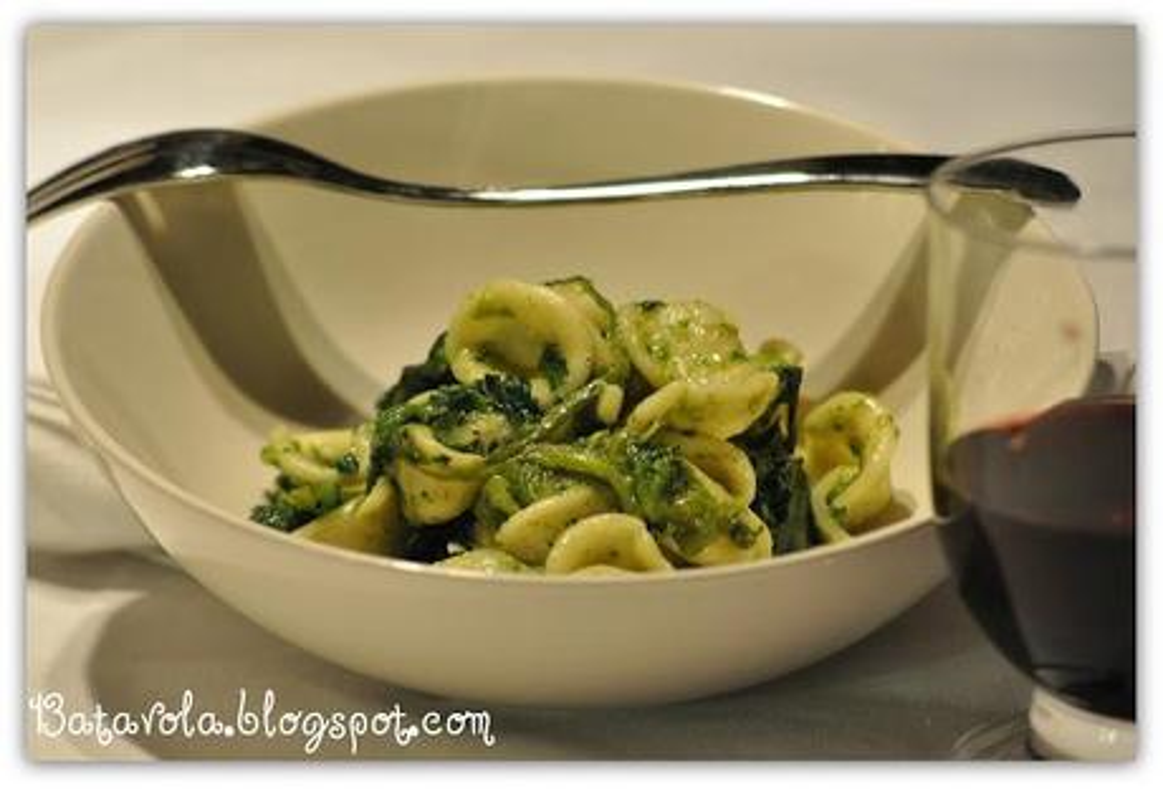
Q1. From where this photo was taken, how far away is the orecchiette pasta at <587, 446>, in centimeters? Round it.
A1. 54 centimeters.

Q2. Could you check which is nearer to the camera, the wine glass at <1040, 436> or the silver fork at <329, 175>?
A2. The wine glass.

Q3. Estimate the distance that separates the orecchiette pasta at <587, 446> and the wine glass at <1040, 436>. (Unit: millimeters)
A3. 86 millimeters.

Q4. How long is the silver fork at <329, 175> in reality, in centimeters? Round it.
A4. 21 centimeters.

